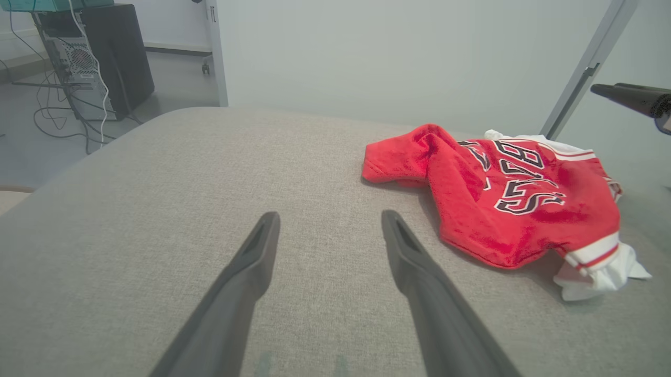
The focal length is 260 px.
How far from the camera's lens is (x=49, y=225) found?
21.9 centimetres

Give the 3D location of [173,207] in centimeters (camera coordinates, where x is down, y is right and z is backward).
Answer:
(2.3, -15.1, -24.2)

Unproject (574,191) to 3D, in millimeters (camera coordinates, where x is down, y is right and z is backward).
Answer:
(7, 225, -236)

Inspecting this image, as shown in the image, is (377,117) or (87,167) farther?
(377,117)

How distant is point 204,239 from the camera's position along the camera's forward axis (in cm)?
21.7

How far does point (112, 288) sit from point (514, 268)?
31.5 centimetres

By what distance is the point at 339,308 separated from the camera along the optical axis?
0.183m

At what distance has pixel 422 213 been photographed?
10.20 inches

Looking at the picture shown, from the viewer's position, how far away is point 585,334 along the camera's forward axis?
18.2 cm

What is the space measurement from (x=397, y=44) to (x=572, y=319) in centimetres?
67.4

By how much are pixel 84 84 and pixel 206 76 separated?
1.005m

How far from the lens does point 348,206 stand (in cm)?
25.9

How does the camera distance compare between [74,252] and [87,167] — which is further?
[87,167]

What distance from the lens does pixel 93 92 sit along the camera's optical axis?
109.1 centimetres

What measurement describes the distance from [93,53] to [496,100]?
1.484m

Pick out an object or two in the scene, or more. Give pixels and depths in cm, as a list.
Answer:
- computer tower [78,62]: 100.2 cm
- garment [514,204]: 24.7 cm

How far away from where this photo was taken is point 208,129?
38.5cm
